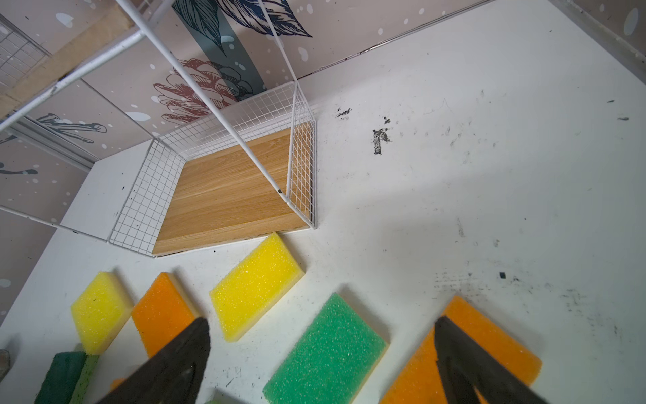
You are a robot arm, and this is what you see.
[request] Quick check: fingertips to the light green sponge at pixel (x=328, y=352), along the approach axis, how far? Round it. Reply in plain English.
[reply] Counting only the direction the gripper points, the light green sponge at pixel (x=328, y=352) is ahead of the jaw tips by 7 cm.
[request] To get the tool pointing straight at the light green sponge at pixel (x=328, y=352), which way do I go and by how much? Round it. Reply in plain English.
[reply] The in-plane displacement between the gripper axis and the light green sponge at pixel (x=328, y=352) amounts to 1 cm to the right and 14 cm down.
